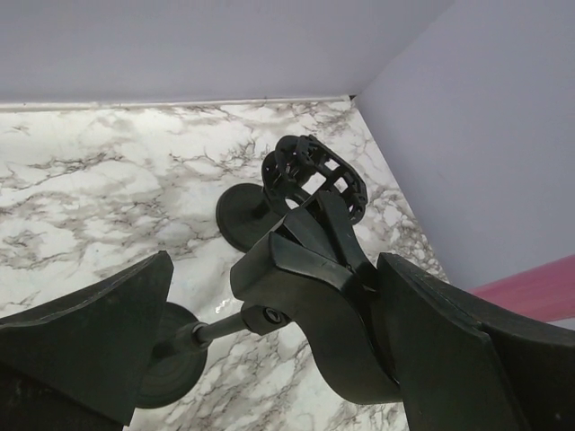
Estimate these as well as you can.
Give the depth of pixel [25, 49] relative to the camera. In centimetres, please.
36.2 cm
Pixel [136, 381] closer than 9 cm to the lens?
no
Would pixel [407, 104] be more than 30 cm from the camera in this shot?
yes
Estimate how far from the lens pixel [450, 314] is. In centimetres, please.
8.4 cm
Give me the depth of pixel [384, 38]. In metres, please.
0.643 m
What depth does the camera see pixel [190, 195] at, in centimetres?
48.5 cm
